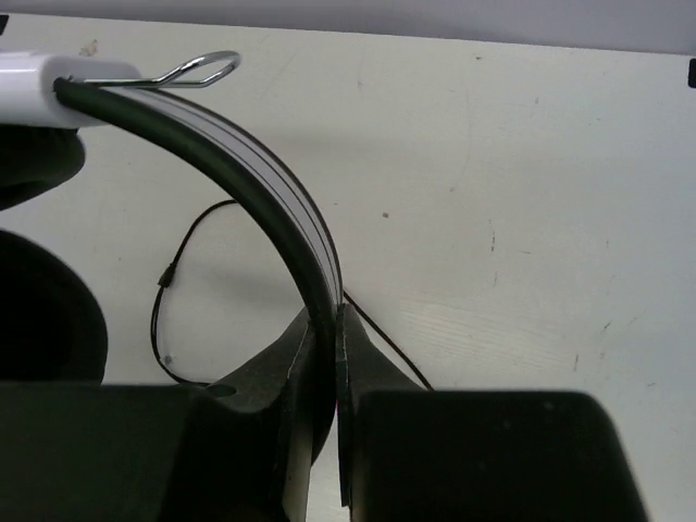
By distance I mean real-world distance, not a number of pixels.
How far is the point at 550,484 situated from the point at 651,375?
438 mm

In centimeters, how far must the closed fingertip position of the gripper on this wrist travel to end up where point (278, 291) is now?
31.1

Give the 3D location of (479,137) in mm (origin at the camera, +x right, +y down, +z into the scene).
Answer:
(138, -138, 449)

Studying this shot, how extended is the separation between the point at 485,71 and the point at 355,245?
0.240 meters

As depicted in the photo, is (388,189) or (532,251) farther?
(388,189)

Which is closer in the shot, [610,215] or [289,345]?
[289,345]

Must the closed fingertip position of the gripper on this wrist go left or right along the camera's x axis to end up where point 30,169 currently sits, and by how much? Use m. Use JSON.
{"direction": "left", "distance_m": 0.095}

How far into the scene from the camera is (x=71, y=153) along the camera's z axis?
144mm

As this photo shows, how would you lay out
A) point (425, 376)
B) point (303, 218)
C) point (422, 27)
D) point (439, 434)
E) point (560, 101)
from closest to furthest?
point (439, 434), point (303, 218), point (425, 376), point (560, 101), point (422, 27)

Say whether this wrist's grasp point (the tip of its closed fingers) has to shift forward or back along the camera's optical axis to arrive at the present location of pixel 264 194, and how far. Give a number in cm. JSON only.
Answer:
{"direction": "back", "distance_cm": 3.7}

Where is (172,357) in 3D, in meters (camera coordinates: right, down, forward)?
(-0.190, 0.097, 0.458)

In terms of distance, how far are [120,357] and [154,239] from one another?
0.137 meters

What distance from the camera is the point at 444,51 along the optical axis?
18.77 inches

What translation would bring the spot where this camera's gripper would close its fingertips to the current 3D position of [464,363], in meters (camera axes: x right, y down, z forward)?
(0.117, 0.075, 0.256)

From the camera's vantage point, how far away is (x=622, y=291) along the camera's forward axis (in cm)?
39.4

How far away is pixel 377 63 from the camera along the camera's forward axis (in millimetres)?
489

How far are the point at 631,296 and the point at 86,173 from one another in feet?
2.052

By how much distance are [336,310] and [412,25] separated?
46.5 centimetres

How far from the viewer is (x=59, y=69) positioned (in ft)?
0.349

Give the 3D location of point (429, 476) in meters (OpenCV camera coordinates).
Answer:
(0.006, 0.016, 0.031)

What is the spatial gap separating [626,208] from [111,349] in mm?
559

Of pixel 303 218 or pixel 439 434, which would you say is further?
pixel 303 218

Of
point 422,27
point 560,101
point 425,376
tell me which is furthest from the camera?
point 422,27

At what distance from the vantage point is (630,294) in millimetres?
392

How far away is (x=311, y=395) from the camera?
0.112m

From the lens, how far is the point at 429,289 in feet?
1.396

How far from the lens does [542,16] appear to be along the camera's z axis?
0.430m
